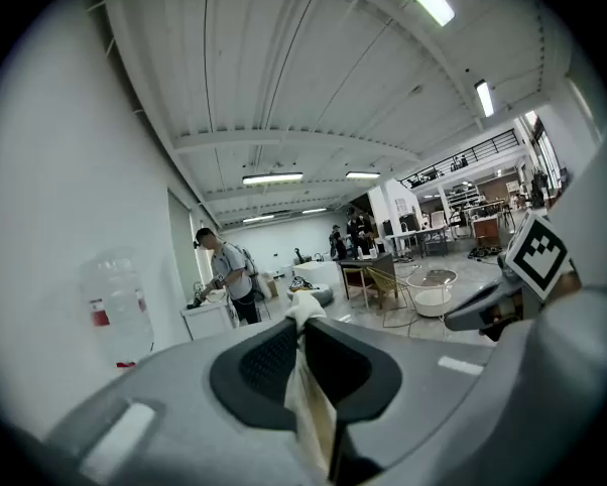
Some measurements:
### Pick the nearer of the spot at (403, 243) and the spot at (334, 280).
That's the spot at (334, 280).

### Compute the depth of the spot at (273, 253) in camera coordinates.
The camera is 16.2 ft from the spot at (273, 253).

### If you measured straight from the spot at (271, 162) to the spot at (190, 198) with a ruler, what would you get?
Looks like 5.7 ft.

